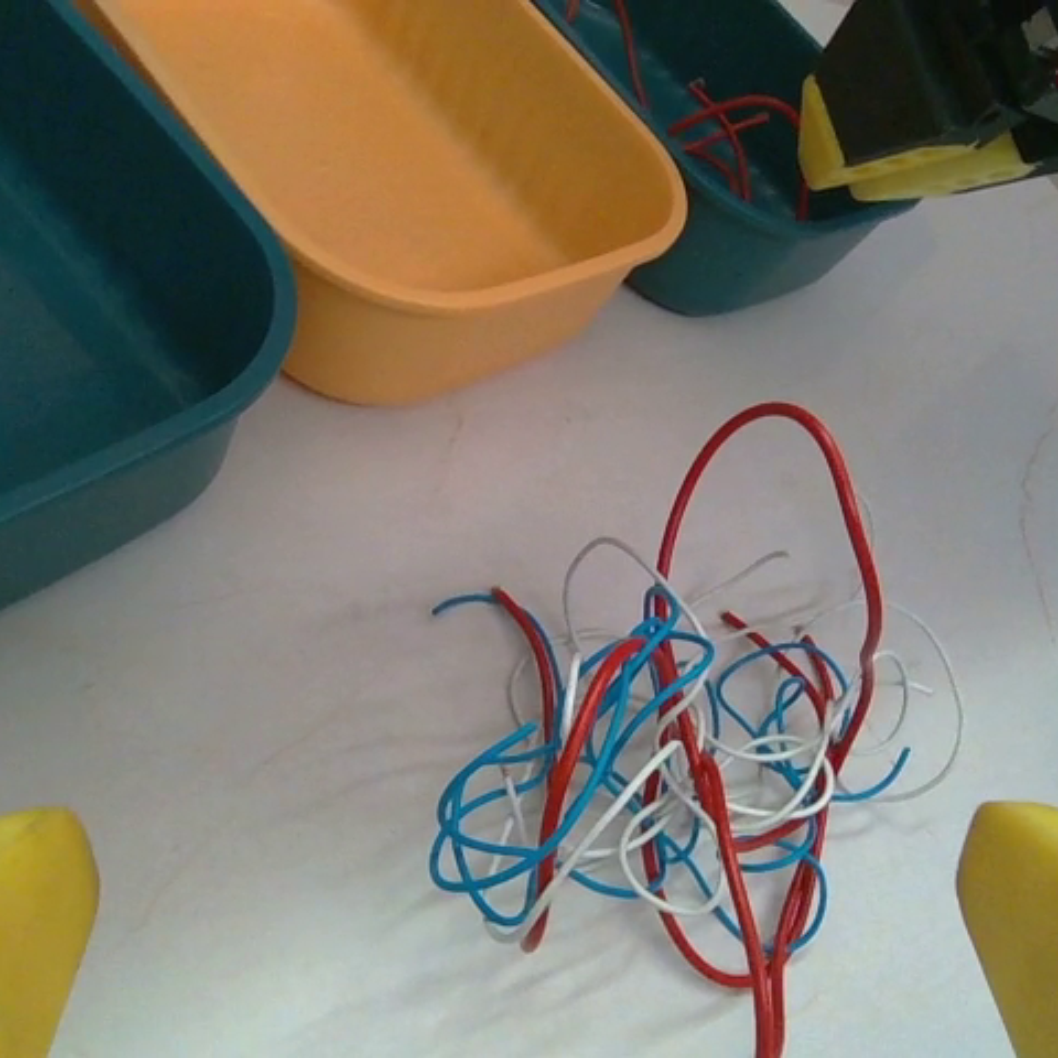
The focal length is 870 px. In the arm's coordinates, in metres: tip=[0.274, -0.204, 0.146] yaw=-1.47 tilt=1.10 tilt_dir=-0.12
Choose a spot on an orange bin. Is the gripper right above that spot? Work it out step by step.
Orange bin: at (444, 155)
Going straight down, the gripper lands at: (296, 994)
Offset right in the image ≈ 0.016 m
Offset up in the image ≈ 0.313 m
Image right, in the arm's axes = (cos(yaw), sin(yaw)) = (cos(-1.47), sin(-1.47)) = (0.101, -0.995)
Image up, in the arm's axes = (-sin(yaw), cos(yaw)) = (0.995, 0.101)
Move = offset right * image right + offset up * image up = 0.016 * (0.101, -0.995) + 0.313 * (0.995, 0.101) = (0.313, 0.016) m
Goal = tip + move = (0.274, -0.204) + (0.313, 0.016) = (0.587, -0.188) m
Distance to move = sqrt(0.313^2 + 0.016^2) = 0.313 m
Lined up (within 0.02 m)? 0.313 >= 0.02, so no
